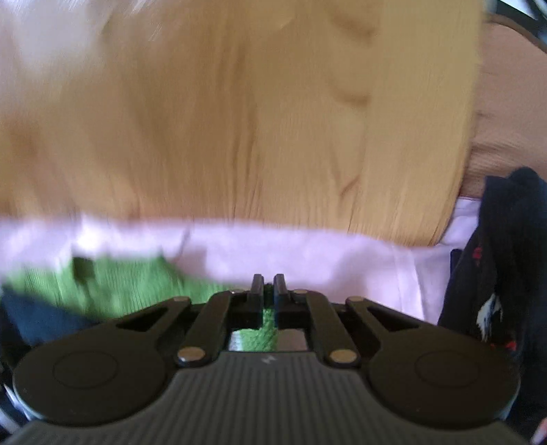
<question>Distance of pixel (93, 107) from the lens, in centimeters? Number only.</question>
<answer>18.1</answer>
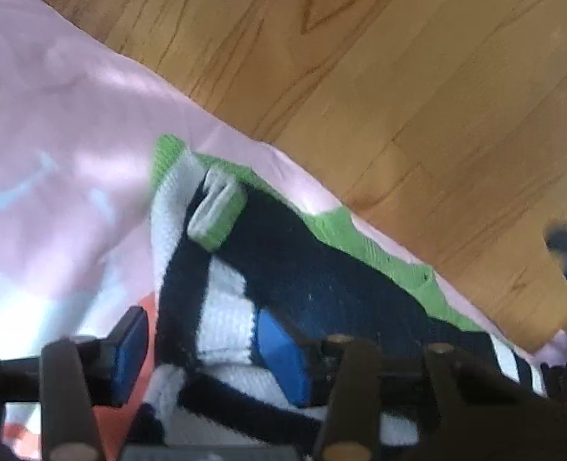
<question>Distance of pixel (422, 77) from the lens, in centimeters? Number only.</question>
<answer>37.8</answer>
